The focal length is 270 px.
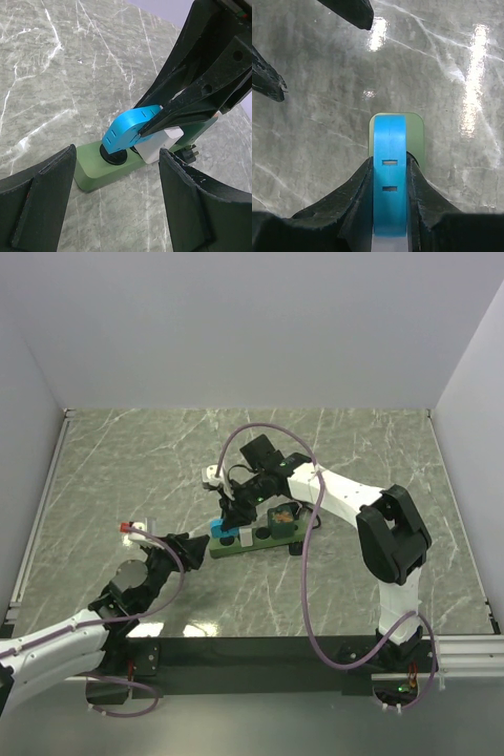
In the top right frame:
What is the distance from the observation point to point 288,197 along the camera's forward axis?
26.1cm

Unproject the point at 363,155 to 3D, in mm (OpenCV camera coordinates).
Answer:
(-14, 27, 250)

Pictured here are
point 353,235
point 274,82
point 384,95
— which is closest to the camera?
point 353,235

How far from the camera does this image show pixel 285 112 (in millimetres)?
270

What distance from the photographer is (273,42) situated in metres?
0.280

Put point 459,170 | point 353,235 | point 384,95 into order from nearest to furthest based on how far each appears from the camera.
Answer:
point 353,235 → point 459,170 → point 384,95

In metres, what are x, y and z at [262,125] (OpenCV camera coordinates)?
(-0.115, 0.000, 0.274)

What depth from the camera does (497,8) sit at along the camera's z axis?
237mm

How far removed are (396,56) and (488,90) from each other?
92 millimetres

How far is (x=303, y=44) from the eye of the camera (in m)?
0.273

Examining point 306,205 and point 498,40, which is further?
point 306,205

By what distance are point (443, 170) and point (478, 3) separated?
15.8 cm

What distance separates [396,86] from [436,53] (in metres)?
0.048

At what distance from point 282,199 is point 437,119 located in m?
0.167

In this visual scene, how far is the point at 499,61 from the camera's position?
0.761 ft

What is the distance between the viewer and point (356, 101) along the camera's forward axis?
0.840 feet

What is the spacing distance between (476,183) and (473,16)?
0.153 meters

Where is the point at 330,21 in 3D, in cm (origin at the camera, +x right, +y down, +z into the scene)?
(-4.7, -10.4, 27.0)

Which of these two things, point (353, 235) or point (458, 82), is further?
point (458, 82)

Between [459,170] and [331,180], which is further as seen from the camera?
[331,180]

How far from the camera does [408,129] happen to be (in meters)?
0.212

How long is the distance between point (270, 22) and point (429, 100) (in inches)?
7.22

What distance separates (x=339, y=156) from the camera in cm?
25.5
